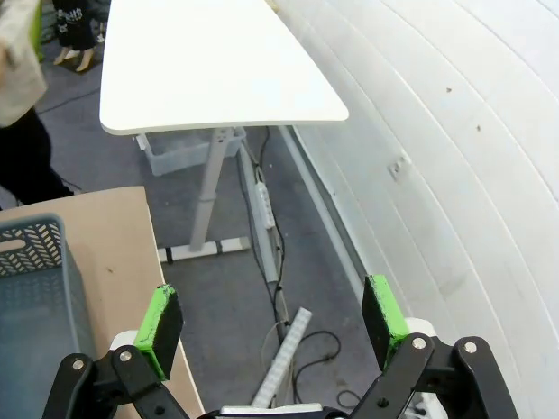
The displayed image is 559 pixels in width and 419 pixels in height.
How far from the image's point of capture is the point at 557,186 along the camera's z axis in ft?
2.314

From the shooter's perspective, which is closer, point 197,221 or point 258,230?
point 197,221

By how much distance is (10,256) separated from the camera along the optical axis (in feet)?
1.080

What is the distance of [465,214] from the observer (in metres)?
1.040

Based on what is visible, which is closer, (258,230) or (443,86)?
(443,86)

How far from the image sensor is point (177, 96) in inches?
26.45

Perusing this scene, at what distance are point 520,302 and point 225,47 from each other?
47.92 inches

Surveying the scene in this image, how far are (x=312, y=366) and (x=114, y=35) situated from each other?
4.722 feet

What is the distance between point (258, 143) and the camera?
6.339 ft

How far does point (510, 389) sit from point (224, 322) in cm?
119.1

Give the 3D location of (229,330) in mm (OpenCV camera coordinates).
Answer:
(-210, 505, 1305)

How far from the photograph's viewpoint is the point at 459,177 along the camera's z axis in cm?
104.6

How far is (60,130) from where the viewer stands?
1.560m

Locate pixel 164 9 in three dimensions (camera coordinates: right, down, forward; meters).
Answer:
(-0.379, -0.665, 0.903)

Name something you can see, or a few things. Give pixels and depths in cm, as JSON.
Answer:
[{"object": "white side table", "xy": [207, 61], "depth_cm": 78.0}]

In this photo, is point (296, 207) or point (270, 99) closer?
point (270, 99)

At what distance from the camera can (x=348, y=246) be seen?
66.77 inches

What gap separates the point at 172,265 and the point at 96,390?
1.370m
